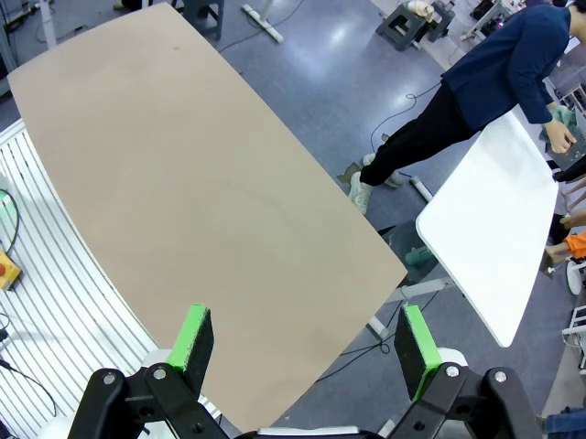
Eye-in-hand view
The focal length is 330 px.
When the surface at <35, 385> and the surface at <164, 46> are compared by camera distance, the farther is the surface at <164, 46>.
The scene depth at the surface at <437, 165> is 2.39 metres.
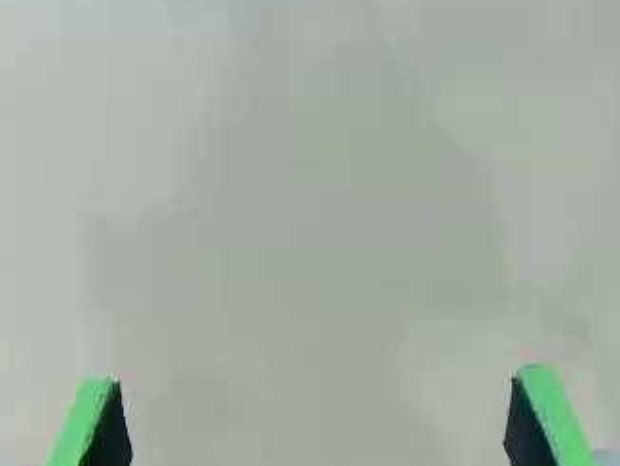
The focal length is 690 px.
The scene depth at the surface at <362, 356> is 0.25 metres.
